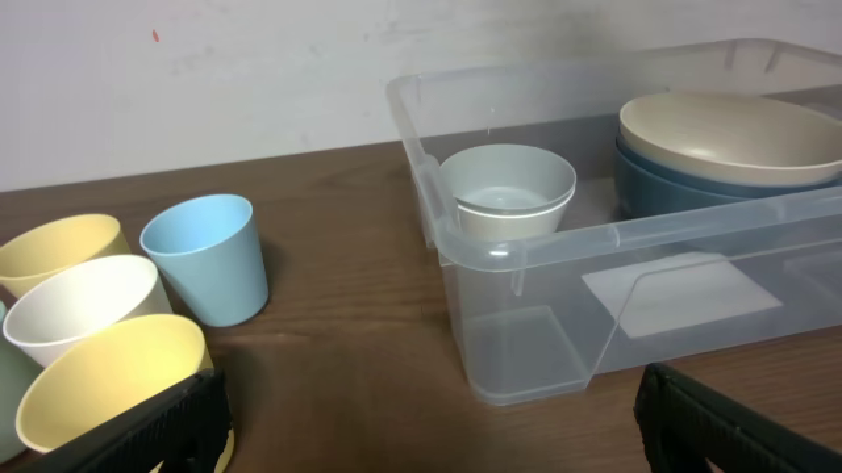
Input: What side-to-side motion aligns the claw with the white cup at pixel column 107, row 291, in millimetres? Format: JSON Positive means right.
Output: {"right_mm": -212}
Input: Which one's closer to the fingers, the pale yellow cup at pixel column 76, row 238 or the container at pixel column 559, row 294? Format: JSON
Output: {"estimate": "container"}
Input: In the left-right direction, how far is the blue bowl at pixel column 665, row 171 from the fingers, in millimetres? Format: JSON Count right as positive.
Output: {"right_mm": 186}
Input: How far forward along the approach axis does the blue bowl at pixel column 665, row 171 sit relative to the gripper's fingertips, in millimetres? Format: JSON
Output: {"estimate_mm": 245}
